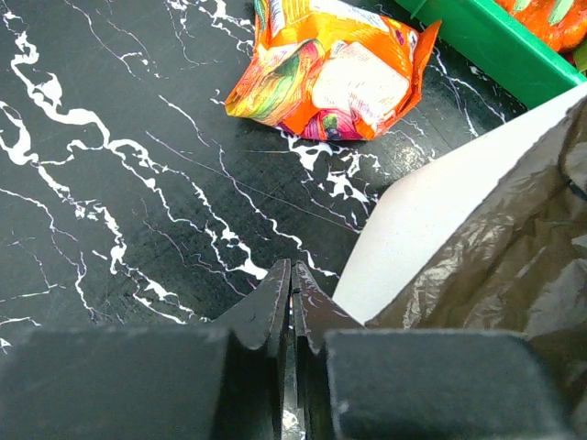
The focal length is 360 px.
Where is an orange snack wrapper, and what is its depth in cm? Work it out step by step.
Pixel: (335, 71)
Opposite edges: (253, 54), (420, 90)
Span in pixels = √((420 - 253)² + (90 - 54)²) = 171 px
True span ≈ 12.6 cm
Depth = focal length · true span / span in pixels = 360 · 12.6 / 171 = 26.5 cm
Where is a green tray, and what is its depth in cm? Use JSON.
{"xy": [478, 27], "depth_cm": 27.4}
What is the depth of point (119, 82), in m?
0.267
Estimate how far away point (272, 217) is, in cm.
28.1
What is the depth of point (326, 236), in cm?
28.7
